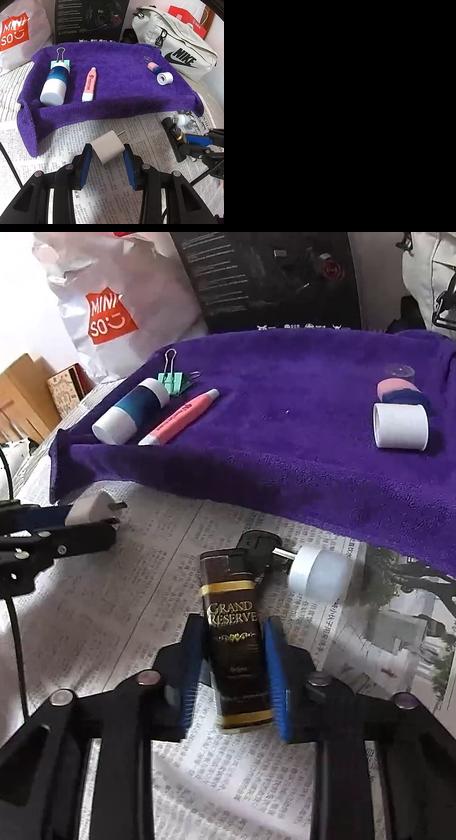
point (139, 132) distance from lens (centimetres): 15.2
the short white hollow roll near (164, 78) distance from lens (centimetres): 21.0
the plush purple towel near (117, 89) distance from lens (centimetres): 18.5
the cylindrical bottle near (55, 84) distance from lens (centimetres): 12.6
